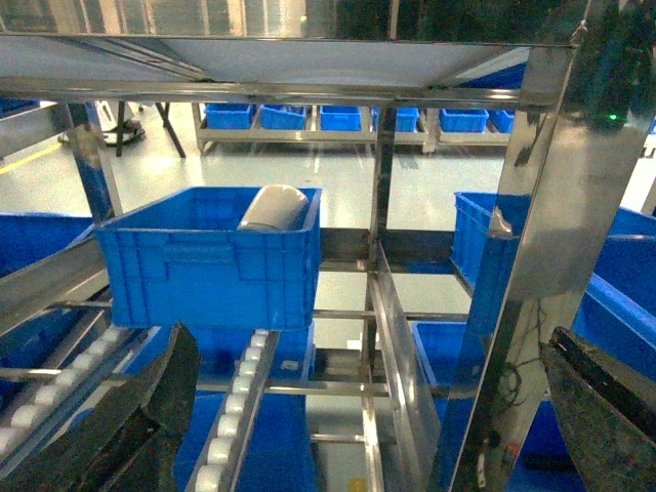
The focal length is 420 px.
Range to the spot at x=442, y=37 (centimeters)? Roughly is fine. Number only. 15
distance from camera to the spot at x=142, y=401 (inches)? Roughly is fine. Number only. 3
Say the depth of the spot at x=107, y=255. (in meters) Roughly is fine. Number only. 0.60
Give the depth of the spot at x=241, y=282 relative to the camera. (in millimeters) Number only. 617
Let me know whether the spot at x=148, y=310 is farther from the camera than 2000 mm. no
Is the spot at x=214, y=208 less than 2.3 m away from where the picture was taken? yes
